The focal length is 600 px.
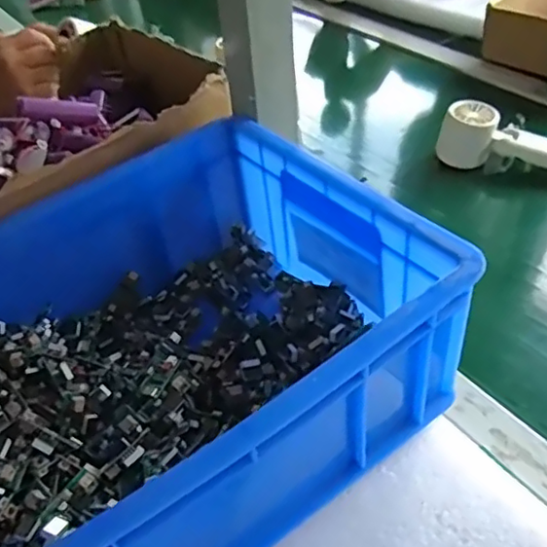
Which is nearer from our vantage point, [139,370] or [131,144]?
[139,370]

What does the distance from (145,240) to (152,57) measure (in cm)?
28.6

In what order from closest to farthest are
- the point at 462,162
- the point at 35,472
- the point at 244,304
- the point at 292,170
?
the point at 35,472
the point at 292,170
the point at 244,304
the point at 462,162

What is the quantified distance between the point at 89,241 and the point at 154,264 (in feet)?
0.220

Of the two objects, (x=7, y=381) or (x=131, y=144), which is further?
(x=131, y=144)

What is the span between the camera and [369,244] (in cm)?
40.6

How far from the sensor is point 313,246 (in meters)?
0.482

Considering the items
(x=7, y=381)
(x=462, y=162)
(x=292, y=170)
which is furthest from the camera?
(x=462, y=162)

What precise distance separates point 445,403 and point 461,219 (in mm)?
381

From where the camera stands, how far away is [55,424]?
1.252ft

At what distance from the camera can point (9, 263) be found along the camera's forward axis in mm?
419

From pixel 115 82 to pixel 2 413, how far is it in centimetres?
40.8

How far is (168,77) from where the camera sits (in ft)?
2.270

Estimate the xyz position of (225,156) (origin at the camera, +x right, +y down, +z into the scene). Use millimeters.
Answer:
(-41, -95, 506)

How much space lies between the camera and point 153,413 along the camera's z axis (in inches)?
14.99

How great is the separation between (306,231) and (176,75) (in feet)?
1.047

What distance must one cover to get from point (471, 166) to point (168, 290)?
384 mm

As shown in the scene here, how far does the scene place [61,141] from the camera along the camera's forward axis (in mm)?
510

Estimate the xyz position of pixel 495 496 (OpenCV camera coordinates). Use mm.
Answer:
(135, 138, 365)

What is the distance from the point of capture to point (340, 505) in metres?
0.362

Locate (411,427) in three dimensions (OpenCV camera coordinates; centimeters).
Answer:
(9.0, 10.3, 39.3)

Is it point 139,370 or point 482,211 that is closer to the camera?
point 139,370

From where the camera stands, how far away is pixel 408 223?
365 millimetres
